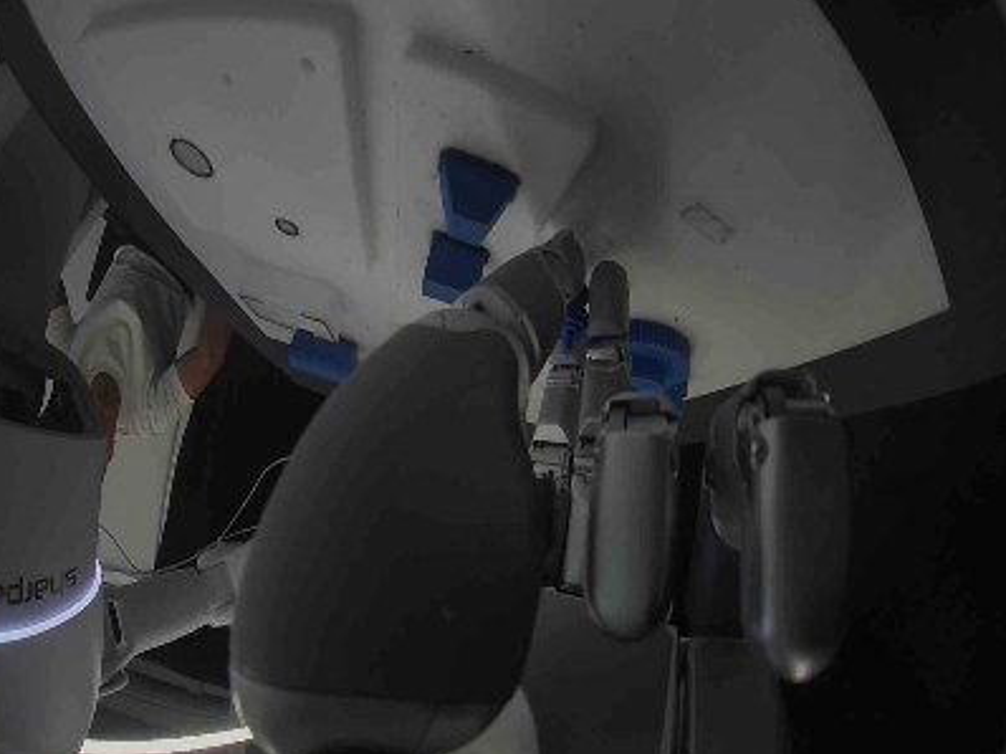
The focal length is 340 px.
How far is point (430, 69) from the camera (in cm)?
6.5
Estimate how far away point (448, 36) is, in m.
0.06
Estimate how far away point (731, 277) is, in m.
0.11
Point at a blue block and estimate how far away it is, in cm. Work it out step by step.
Location: (476, 193)
Edge pixels: (441, 184), (502, 214)
Span in pixels = √((502 − 441)² + (214 − 184)²) = 68 px
Actual span ≈ 1.7 cm
Depth = focal length × actual span / span in pixels = 340 × 1.7 / 68 = 8.5 cm
